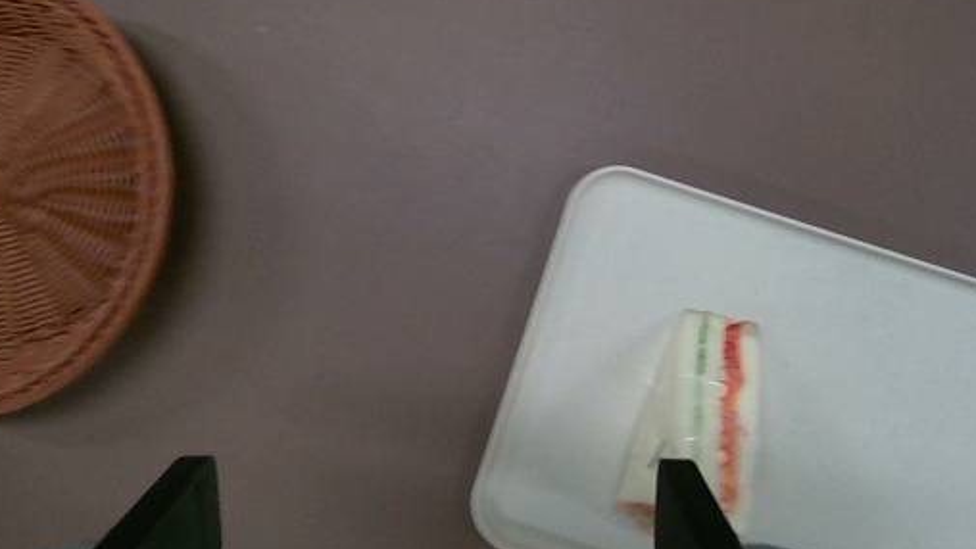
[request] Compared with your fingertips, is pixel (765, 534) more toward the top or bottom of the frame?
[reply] Pixel (765, 534) is nearer the bottom of the frame than the fingertips.
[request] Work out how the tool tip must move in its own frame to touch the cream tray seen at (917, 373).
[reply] Move the gripper 11.2 in to the right, 3.7 in down and 12.0 in forward.
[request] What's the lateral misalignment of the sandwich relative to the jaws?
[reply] From here, 5.9 in to the right.
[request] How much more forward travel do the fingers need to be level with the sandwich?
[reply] 11.9 in or so.
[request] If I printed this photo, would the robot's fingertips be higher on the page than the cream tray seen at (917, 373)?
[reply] No.
